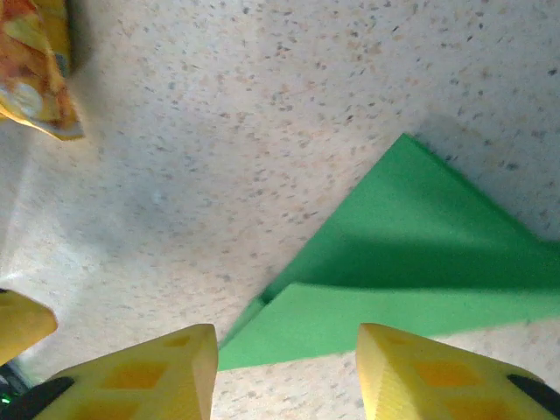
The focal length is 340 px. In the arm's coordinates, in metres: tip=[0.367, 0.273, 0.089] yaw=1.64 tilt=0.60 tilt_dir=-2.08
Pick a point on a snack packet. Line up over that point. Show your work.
Snack packet: at (35, 71)
Spot straight below the gripper: (365, 269)
Error right in the image ≈ -0.200 m
Error up in the image ≈ 0.107 m
Image right, in the arm's axes = (cos(yaw), sin(yaw)) = (cos(1.64), sin(1.64)) = (-0.069, 0.998)
Image up, in the arm's axes = (-sin(yaw), cos(yaw)) = (-0.998, -0.069)
Move = error right × image right + error up × image up = -0.200 × (-0.069, 0.998) + 0.107 × (-0.998, -0.069) = (-0.093, -0.207) m
Target = tip + move = (0.367, 0.273) + (-0.093, -0.207) = (0.274, 0.066) m
Distance to move = √((-0.093)² + (-0.207)²) = 0.227 m
Lined up to begin with (within 0.02 m)? 0.227 ≥ 0.02, so no
